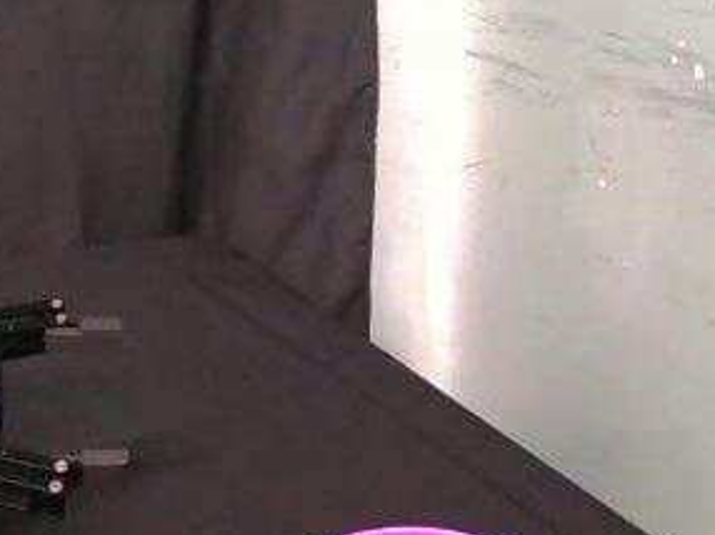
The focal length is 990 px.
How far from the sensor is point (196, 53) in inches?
35.73

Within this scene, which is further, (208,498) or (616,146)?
(616,146)

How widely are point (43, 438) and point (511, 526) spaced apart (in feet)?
0.92

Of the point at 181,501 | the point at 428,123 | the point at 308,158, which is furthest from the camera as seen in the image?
the point at 428,123

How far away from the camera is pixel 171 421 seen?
608mm

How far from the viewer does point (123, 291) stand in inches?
31.45

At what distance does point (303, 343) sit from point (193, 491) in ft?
0.67

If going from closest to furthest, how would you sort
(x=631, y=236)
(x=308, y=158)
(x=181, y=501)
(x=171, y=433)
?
(x=181, y=501), (x=171, y=433), (x=631, y=236), (x=308, y=158)

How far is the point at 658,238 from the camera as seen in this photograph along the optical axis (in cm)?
85.1

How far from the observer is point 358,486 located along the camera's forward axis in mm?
553

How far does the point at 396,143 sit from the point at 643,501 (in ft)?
1.65

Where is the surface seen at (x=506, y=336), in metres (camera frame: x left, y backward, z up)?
(-0.159, -1.060, -0.076)

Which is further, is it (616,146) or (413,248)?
(413,248)

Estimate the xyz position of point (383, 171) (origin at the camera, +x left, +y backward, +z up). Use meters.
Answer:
(-0.032, -1.221, 0.115)

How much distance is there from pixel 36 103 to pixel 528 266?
0.49m

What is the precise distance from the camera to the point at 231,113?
956 mm

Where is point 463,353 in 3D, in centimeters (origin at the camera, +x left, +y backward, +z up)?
(-12.2, -113.4, -10.1)

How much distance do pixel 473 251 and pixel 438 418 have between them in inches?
18.82

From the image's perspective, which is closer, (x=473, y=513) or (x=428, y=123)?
(x=473, y=513)

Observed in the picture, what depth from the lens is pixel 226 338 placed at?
726 millimetres

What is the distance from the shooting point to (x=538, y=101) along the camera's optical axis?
95.7 centimetres

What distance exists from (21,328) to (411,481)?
0.24 meters

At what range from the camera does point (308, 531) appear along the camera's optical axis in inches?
20.17
